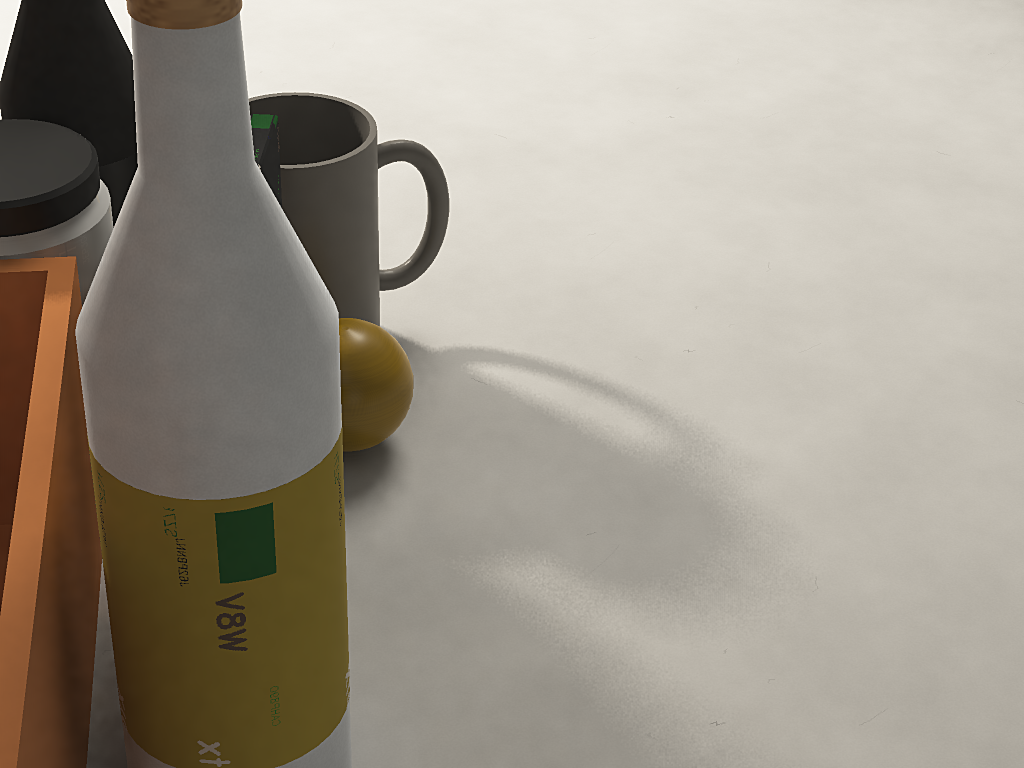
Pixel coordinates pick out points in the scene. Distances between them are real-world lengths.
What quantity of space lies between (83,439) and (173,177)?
0.22 meters

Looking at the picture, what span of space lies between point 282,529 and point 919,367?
41.8cm

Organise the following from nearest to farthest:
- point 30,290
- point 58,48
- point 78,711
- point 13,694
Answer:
point 13,694, point 78,711, point 30,290, point 58,48

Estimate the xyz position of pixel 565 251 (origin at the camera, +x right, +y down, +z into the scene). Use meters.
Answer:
(0.027, -0.067, 0.970)

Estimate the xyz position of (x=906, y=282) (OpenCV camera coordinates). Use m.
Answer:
(0.196, -0.050, 0.953)

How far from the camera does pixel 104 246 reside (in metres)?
0.75

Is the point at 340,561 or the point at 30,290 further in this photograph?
the point at 30,290

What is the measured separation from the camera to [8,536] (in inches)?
30.07

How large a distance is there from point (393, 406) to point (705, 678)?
7.06 inches

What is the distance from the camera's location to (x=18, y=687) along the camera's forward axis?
1.720 ft

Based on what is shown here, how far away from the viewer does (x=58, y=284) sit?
700 millimetres

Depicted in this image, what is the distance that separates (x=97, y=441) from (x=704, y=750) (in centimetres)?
25.2

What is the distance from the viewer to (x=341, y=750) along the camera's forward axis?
0.64 metres

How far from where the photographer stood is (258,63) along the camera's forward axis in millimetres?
1147

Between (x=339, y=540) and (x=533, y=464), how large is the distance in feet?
0.77

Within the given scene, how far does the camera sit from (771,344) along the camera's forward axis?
902 mm

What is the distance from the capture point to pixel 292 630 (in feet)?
1.92

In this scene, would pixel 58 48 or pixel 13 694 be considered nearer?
pixel 13 694

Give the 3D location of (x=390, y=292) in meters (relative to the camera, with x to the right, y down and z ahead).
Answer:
(-0.059, -0.045, 0.932)

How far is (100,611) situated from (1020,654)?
0.35m

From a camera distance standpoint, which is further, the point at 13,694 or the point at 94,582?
the point at 94,582

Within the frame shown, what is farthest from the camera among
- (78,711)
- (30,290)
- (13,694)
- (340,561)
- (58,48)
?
(58,48)

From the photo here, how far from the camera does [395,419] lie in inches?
31.60
